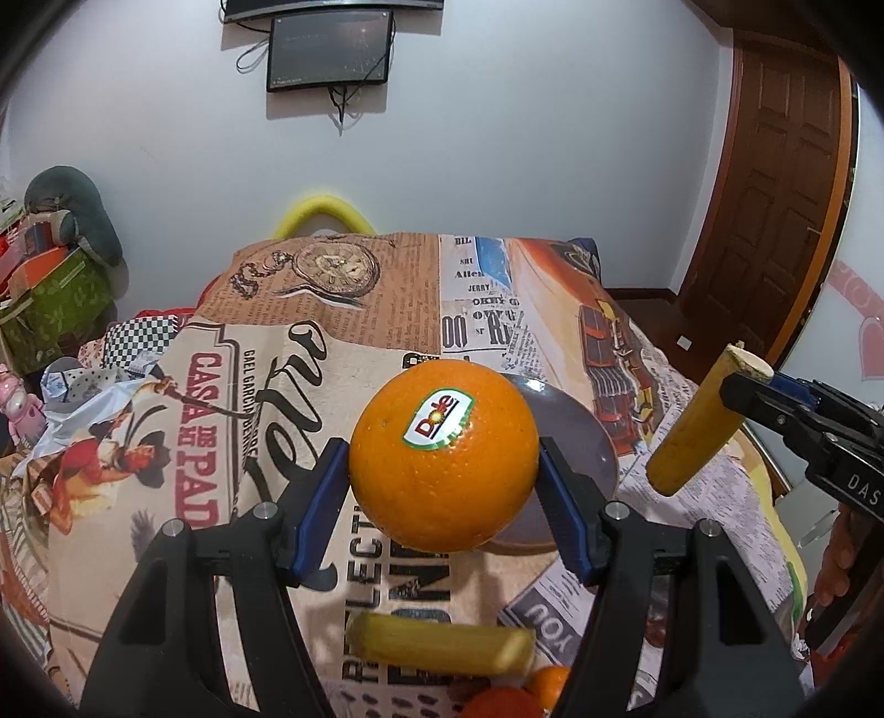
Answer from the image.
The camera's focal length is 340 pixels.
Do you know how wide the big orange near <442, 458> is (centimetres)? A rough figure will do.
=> The big orange near <442, 458>: about 6 cm.
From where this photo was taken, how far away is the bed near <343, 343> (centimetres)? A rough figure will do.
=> The depth is 38 cm.
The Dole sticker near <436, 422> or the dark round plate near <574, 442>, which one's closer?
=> the Dole sticker
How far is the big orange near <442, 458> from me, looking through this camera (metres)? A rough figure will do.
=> Looks like 0.09 m.
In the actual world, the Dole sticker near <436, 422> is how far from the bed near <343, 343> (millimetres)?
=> The distance is about 308 mm.
